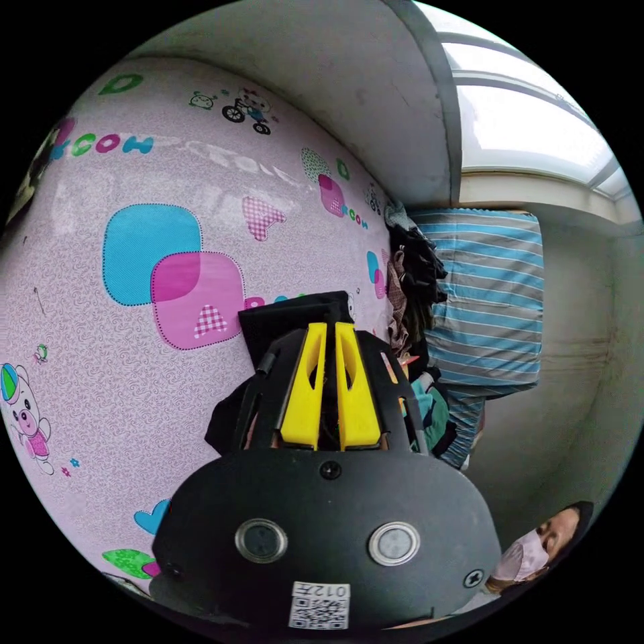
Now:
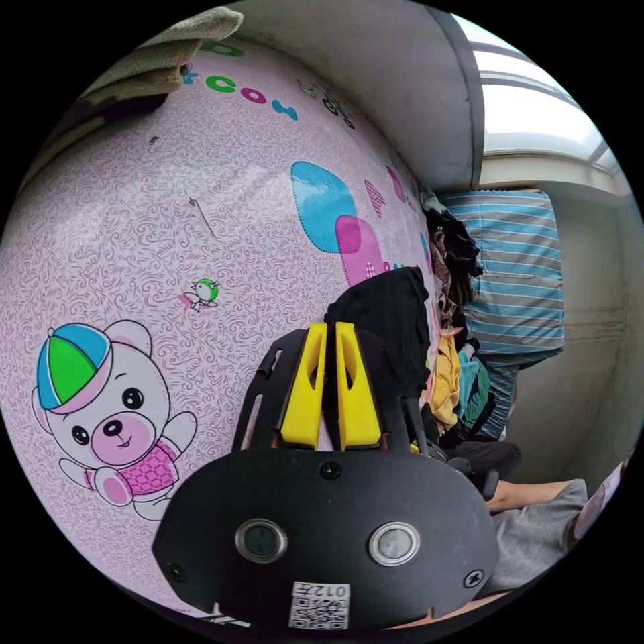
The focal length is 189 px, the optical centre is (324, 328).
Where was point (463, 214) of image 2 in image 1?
[436, 233]
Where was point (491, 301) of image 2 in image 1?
[457, 329]
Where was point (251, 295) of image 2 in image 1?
[65, 356]
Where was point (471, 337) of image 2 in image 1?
[432, 365]
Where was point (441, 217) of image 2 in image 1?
[405, 235]
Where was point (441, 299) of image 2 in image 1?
[390, 326]
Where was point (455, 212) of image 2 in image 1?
[427, 231]
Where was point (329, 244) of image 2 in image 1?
[138, 296]
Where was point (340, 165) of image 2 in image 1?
[197, 189]
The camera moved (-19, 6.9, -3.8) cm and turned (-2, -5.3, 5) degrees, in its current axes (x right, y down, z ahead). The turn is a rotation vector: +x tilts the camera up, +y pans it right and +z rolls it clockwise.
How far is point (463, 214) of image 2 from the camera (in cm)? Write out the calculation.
Match in image 1: (436, 233)
Lens distortion: too large to triangulate
Depth by eye ≈ 87.8 cm
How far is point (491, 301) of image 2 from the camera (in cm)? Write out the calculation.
Match in image 1: (457, 329)
Lens distortion: too large to triangulate
Depth by eye ≈ 89.7 cm
